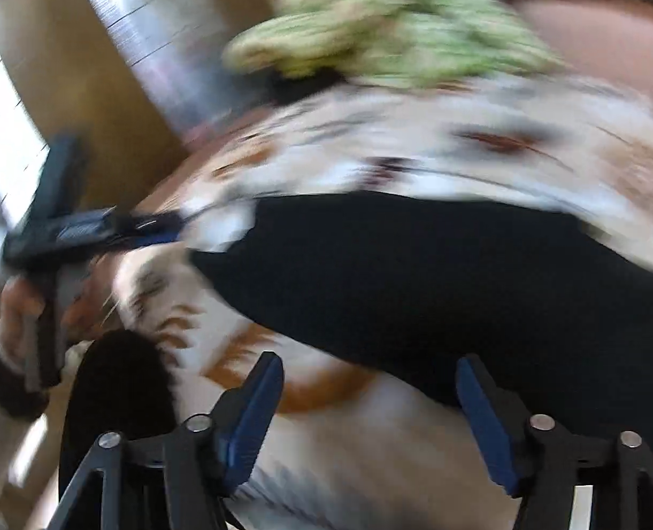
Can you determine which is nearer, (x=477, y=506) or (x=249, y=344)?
(x=477, y=506)

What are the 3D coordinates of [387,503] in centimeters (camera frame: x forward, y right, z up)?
(13.0, 2.6, -11.8)

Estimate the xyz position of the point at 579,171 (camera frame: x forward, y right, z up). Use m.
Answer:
(0.225, 0.225, 0.088)

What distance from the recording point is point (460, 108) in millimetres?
376

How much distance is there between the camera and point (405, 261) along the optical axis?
0.710 feet

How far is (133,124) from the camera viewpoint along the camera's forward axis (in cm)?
89.8

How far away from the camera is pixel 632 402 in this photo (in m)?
0.10

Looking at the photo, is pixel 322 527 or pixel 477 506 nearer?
pixel 477 506

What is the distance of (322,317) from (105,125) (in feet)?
3.57

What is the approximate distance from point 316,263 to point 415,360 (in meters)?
0.11

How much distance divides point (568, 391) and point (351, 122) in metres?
0.46

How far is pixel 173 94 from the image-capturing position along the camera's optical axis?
37.08 inches

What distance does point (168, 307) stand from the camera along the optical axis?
12.95 inches

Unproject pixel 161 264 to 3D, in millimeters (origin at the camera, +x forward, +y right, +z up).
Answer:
(406, -223, 1)

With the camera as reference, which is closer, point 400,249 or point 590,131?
point 400,249

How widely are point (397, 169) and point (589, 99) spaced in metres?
0.29

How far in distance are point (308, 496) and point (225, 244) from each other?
10.69 inches

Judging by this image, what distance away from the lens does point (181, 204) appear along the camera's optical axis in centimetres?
53.0

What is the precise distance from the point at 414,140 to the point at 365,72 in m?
0.31

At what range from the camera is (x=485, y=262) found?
0.19 meters

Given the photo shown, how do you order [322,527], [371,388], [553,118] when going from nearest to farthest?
1. [322,527]
2. [371,388]
3. [553,118]

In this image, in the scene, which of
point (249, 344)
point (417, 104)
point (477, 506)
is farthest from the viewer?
point (417, 104)

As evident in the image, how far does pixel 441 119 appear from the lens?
0.37 m
